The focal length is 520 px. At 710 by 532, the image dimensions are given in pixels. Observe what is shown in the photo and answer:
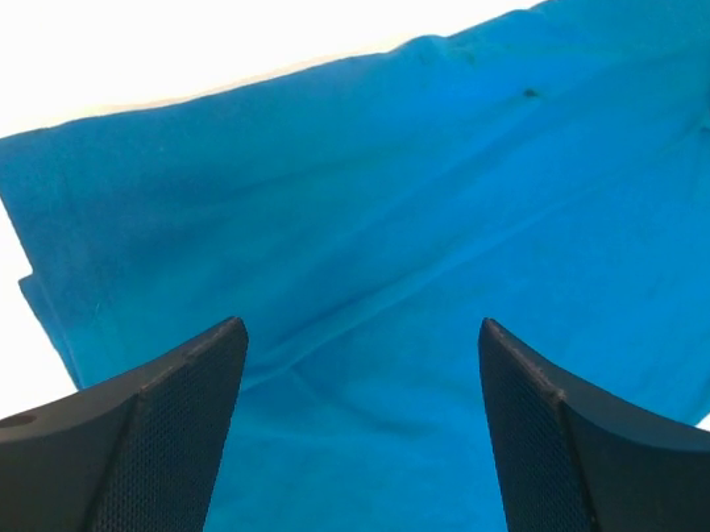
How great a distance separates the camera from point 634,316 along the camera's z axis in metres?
0.341

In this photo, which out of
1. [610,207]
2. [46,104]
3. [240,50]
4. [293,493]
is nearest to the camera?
[46,104]

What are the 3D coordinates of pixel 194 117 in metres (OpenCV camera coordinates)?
(-0.065, -0.060, 0.214)

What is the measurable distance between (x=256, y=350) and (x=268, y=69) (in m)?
0.125

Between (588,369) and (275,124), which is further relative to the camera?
(588,369)

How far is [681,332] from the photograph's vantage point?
0.364 m

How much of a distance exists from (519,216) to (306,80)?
14.1cm

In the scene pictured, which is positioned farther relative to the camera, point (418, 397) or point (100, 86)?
point (418, 397)

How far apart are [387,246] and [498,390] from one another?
14.2cm

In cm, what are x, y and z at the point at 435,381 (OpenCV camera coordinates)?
(4.4, 6.2, 27.7)

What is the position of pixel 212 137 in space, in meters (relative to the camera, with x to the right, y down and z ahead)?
(-0.059, -0.053, 0.217)

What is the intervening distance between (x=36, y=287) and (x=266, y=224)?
89 millimetres

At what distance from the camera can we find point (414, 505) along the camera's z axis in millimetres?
280

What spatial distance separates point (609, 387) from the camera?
0.337m

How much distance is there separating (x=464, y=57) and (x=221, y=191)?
140mm

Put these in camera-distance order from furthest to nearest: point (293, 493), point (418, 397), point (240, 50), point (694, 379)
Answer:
point (694, 379), point (418, 397), point (293, 493), point (240, 50)

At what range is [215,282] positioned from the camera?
222mm

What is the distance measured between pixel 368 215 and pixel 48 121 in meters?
0.134

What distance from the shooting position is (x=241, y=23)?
224 millimetres

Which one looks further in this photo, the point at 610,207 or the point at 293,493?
the point at 610,207

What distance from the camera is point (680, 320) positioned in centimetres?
36.2

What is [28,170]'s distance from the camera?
18.6 cm

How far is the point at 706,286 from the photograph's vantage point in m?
0.371
